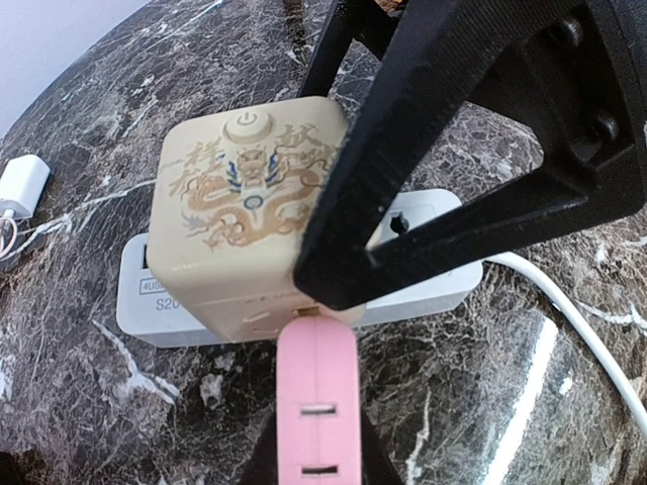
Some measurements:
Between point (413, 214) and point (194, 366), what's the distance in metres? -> 0.122 m or so.
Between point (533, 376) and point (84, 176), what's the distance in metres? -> 0.307 m or so.
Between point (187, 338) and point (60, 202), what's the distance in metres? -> 0.167 m or so.
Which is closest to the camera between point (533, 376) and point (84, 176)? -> That's point (533, 376).
